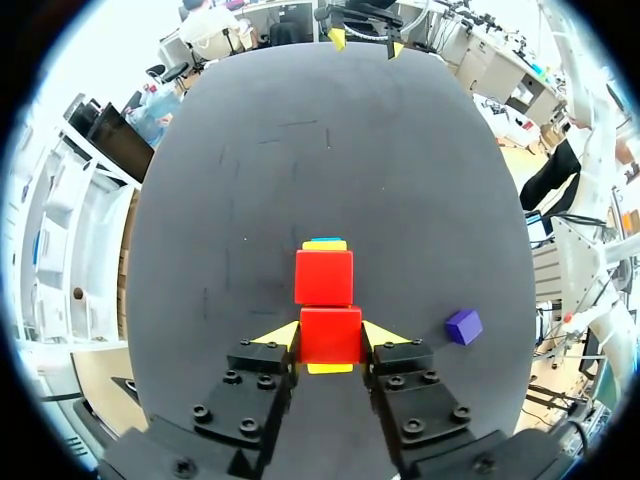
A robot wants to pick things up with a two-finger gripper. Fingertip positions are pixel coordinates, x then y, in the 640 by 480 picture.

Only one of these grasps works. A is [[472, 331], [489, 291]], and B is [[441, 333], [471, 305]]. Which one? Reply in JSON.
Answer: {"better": "B", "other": "finger_hits_object"}

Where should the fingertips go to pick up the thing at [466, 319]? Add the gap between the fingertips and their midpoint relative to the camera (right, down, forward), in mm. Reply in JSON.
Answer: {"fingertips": [[449, 347], [471, 306]], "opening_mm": 57, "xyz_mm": [159, 100, 205]}

